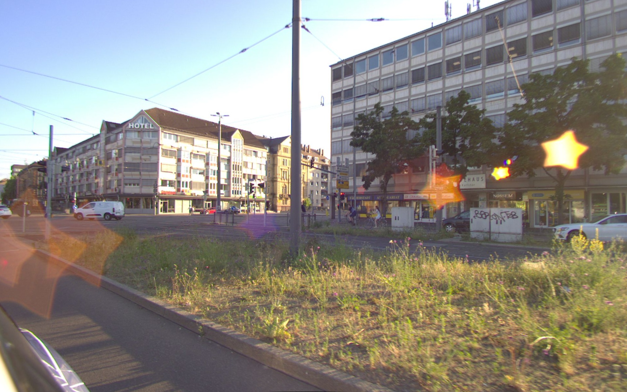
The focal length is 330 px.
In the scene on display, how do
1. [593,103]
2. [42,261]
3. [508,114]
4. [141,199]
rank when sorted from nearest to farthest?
[42,261], [593,103], [508,114], [141,199]

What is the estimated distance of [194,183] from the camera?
69.2 metres

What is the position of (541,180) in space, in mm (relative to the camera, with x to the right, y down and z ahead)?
(19296, -1167, 26998)

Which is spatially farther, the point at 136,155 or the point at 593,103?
the point at 136,155

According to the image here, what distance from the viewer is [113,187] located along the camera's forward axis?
65.5 metres

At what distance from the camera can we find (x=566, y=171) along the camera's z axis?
1018 inches

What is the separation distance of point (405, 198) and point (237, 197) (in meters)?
52.2

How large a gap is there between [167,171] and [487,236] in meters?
61.9

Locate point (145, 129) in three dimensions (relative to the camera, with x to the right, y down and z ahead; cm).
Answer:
(-3163, -1222, 6309)

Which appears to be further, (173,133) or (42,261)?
(173,133)

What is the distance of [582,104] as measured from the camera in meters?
19.7

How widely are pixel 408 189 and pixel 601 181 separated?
50.3 ft

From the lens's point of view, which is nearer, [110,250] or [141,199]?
[110,250]

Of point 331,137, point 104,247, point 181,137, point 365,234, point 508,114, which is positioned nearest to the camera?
point 104,247

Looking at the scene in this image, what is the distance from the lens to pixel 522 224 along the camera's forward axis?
13.8 metres

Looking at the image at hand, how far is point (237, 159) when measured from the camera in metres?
78.3

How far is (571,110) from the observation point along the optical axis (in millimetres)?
21811

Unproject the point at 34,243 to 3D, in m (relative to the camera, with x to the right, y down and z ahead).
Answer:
(-9.80, 1.69, 11.65)

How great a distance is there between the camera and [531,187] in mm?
25919

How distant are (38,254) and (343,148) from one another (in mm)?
34733

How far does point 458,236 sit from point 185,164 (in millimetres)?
61813

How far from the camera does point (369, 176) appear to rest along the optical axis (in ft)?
125

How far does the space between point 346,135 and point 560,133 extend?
22940 mm
